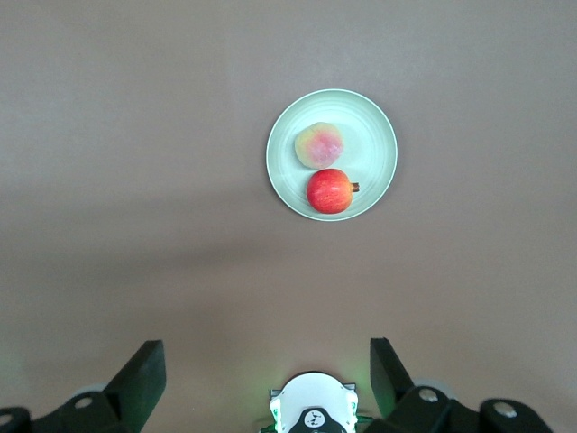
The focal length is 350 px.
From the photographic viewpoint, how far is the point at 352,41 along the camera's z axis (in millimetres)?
568

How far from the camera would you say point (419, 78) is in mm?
582

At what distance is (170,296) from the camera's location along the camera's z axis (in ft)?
2.26

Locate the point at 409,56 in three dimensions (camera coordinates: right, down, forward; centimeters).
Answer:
(19.7, -26.7, 57.4)

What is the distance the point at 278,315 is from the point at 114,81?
0.52 meters

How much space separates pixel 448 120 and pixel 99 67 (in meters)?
0.60

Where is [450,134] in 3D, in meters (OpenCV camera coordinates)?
(0.279, -0.145, 0.607)

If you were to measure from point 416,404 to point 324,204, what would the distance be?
1.570 ft

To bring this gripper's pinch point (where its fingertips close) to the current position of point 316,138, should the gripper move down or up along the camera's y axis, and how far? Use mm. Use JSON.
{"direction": "up", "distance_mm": 183}

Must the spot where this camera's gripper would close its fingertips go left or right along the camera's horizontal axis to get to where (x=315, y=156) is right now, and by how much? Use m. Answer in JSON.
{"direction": "right", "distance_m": 0.051}

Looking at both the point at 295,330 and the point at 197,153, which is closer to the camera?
the point at 197,153

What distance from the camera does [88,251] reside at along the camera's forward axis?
66.5 centimetres

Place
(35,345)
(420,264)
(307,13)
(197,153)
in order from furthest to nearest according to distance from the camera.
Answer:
(35,345) → (420,264) → (197,153) → (307,13)

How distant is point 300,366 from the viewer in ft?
2.40

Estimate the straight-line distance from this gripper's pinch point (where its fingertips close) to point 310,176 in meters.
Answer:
0.48

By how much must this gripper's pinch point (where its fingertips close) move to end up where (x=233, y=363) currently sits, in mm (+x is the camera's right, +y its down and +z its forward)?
(-110, 245, 566)

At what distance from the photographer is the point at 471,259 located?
66.7 centimetres

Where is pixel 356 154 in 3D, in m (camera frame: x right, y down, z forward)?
(0.115, -0.111, 0.611)

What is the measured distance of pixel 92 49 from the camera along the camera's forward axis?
572 mm

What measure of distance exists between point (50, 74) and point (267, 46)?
1.211 ft

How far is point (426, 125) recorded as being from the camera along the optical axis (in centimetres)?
60.3

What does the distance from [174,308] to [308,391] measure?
0.32m

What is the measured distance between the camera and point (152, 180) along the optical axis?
629 millimetres

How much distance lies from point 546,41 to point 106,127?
0.75 meters

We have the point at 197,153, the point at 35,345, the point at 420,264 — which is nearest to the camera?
the point at 197,153

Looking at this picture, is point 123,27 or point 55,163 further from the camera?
point 55,163

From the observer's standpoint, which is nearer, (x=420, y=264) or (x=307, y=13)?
(x=307, y=13)
